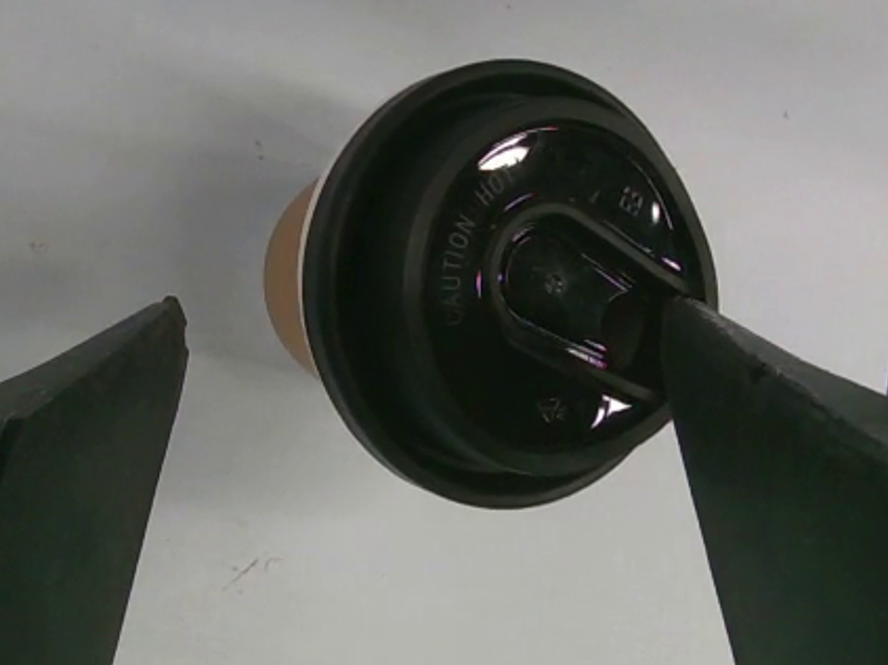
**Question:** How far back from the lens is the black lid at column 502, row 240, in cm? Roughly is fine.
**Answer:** Estimated at 15 cm.

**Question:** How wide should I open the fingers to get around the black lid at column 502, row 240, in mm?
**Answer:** Looks like 83 mm.

